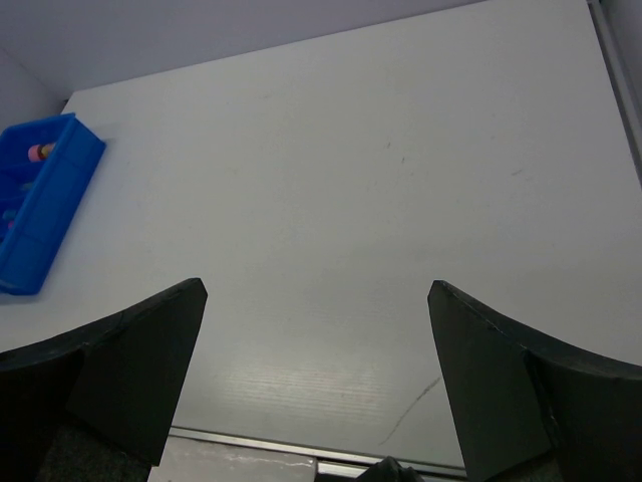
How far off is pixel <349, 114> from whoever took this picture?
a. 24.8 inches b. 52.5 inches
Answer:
a.
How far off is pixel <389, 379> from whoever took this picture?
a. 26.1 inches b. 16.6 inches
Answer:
b.
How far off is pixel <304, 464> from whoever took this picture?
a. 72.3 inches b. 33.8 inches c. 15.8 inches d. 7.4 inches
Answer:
c.
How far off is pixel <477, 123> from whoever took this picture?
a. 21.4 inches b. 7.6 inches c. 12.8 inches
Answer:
a.
